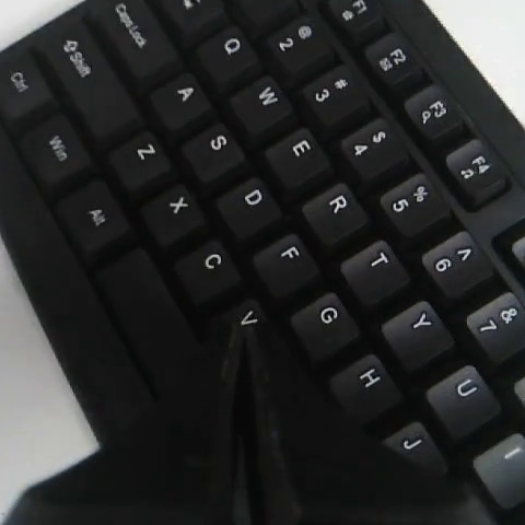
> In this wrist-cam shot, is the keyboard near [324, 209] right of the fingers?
yep
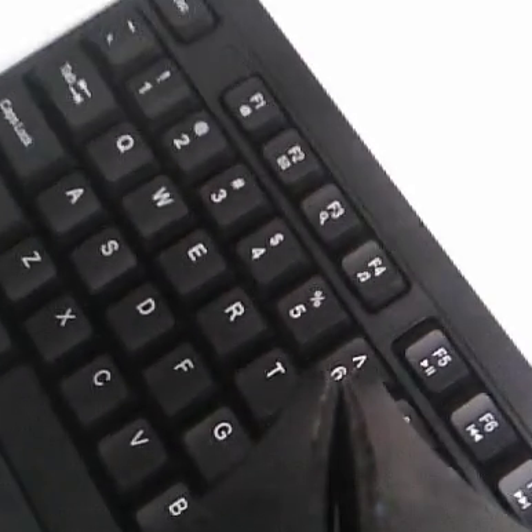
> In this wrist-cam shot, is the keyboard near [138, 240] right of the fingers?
nope
